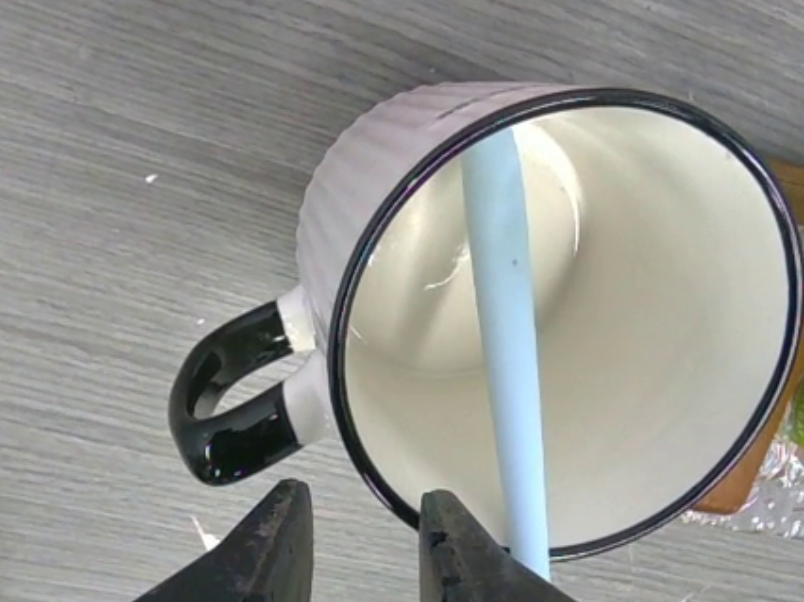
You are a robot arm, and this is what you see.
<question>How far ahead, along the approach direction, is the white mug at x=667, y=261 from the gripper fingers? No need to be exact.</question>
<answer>6 centimetres.</answer>
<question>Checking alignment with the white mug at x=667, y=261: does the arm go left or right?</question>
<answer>Hmm, right.</answer>
